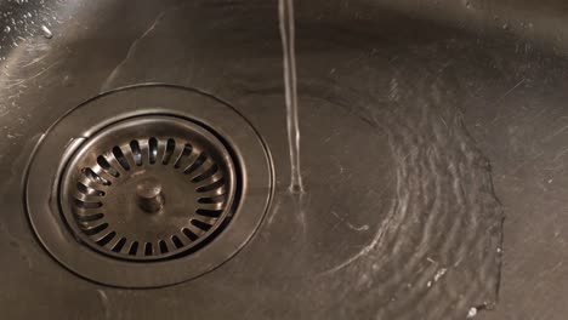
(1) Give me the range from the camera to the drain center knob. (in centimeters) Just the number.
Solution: 47.1
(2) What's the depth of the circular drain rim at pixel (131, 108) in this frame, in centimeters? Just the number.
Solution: 49.2
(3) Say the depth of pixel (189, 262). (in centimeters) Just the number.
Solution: 45.1
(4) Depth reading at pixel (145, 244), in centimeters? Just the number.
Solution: 47.0
